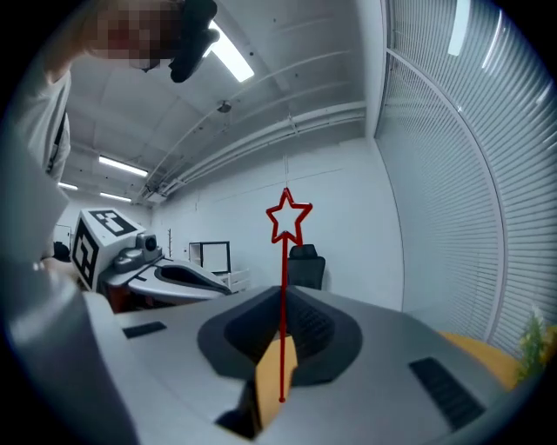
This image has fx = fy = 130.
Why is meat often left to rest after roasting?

Resting helps the meat keep its juices when it is cut.

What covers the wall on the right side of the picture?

It is a glass partition with horizontal slatted blinds.

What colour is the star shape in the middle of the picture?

Red

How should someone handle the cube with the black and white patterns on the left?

Hold it by its edges so the printed patterns stay clean and uncovered.

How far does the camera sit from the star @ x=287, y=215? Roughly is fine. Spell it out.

Two hundred one centimetres

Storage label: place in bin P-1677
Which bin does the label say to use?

Bin P-1677

